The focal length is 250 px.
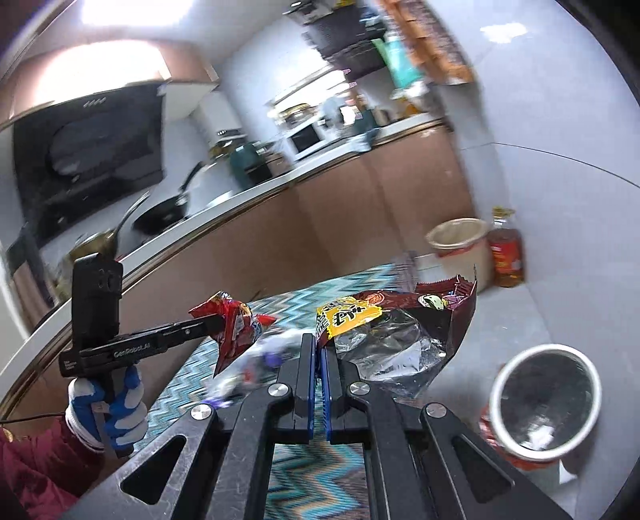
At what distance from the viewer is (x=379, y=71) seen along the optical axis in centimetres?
121.3

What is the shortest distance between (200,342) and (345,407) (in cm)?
75.6

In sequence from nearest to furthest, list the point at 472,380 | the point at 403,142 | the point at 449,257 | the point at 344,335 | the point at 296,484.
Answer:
the point at 344,335
the point at 296,484
the point at 472,380
the point at 449,257
the point at 403,142

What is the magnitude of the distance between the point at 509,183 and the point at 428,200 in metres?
0.464

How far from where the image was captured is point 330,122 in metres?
1.334

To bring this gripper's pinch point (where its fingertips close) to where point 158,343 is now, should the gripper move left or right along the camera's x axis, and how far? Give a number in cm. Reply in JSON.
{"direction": "left", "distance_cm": 12.6}

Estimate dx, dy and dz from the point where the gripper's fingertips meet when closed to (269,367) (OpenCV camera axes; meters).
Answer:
(-0.080, 0.112, 0.264)

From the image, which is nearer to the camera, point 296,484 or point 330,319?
point 330,319

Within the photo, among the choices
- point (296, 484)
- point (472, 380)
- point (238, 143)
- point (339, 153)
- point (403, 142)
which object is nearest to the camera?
point (296, 484)

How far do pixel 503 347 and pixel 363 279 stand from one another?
0.608 meters

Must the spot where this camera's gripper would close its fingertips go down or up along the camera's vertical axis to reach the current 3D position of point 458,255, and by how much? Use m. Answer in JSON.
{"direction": "up", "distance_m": 0.131}

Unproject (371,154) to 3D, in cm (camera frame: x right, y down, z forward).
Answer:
(27.4, -62.1, 109.5)

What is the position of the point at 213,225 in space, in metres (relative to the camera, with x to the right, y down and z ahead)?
(-0.385, -0.200, 0.850)

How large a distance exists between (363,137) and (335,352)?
1.196m

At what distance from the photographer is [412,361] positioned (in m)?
0.121

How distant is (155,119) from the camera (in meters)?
0.905

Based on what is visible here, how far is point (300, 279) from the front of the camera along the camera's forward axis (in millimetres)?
1242

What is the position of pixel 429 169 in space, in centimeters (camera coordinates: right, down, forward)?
(55.1, -53.6, 102.5)

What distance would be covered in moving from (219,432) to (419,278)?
1.456ft

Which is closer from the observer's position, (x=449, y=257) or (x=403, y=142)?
(x=449, y=257)

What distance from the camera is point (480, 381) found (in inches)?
23.96

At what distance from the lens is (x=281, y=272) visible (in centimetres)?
112.6

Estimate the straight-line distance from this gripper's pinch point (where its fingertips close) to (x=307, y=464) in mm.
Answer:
195

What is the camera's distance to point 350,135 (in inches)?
59.77

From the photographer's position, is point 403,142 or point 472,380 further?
point 403,142

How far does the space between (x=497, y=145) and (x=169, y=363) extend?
4.498 ft

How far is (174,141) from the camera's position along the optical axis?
1315 millimetres
